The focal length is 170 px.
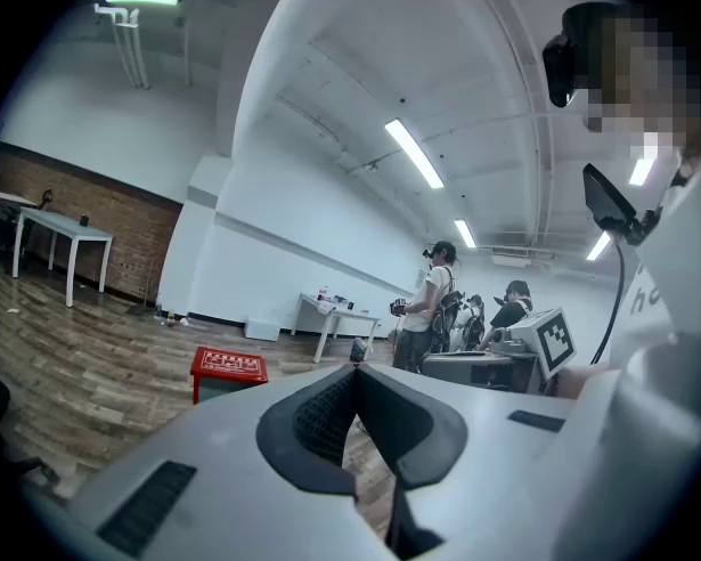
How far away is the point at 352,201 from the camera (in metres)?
3.06

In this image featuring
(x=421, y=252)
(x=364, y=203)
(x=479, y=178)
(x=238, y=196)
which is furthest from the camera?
(x=421, y=252)

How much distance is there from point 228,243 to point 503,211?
4.87m

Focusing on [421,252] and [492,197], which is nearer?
[492,197]

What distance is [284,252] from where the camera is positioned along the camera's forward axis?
2.58 meters

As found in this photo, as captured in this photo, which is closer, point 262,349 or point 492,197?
point 262,349

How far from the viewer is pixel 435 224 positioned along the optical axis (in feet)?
13.03

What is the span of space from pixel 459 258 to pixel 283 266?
4.67 m

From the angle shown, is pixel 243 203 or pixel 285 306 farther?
pixel 285 306

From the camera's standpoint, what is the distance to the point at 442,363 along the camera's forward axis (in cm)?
16.6

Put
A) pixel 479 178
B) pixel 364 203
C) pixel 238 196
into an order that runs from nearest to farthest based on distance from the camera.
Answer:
pixel 238 196, pixel 479 178, pixel 364 203

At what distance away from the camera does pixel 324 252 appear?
2868mm

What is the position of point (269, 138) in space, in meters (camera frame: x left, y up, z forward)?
(1.186, 2.075, 1.973)

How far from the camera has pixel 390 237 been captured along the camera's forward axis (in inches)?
150.21

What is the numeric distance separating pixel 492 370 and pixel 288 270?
277.8 centimetres

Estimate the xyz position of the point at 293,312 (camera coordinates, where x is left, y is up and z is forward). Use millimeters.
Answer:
(962, -549, 2812)

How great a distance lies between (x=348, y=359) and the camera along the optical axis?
253.0 centimetres

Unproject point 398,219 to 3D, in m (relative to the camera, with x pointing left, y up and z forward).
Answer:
(-1.136, 1.456, 3.902)

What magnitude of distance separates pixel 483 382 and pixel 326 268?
3007 millimetres

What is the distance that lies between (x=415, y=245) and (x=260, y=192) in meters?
3.87

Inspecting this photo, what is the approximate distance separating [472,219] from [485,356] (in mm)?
4321

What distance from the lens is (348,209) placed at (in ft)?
9.94

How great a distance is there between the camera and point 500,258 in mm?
3384
